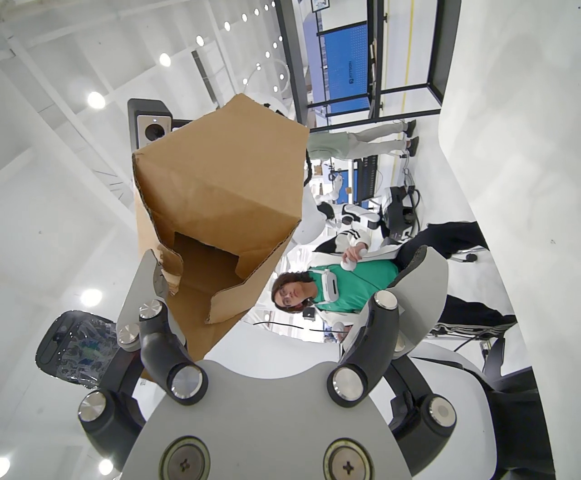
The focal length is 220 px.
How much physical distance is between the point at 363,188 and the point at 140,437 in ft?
11.633

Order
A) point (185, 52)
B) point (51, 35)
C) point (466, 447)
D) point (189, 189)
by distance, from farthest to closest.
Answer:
point (185, 52)
point (51, 35)
point (466, 447)
point (189, 189)

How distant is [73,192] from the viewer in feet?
8.273

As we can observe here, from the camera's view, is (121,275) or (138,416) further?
(121,275)

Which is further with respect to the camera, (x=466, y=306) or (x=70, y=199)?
(x=70, y=199)

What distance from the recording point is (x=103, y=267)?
9.157 ft

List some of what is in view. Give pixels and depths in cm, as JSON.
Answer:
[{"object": "carton", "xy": [219, 182], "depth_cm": 11.1}]

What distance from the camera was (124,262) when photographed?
3000 millimetres

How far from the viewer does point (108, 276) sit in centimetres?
284.4

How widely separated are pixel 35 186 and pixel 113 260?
116.1 cm

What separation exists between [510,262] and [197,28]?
5211mm

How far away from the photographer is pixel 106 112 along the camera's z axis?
280.2 cm

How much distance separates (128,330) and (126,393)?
0.022m

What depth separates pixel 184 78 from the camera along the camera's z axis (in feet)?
11.786

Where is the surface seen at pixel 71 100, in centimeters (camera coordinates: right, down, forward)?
(-246.9, -157.6, 249.2)

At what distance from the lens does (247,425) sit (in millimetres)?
52

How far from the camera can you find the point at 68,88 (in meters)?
2.455

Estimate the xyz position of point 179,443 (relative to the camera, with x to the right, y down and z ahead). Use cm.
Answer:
(-2.3, 4.9, 4.9)
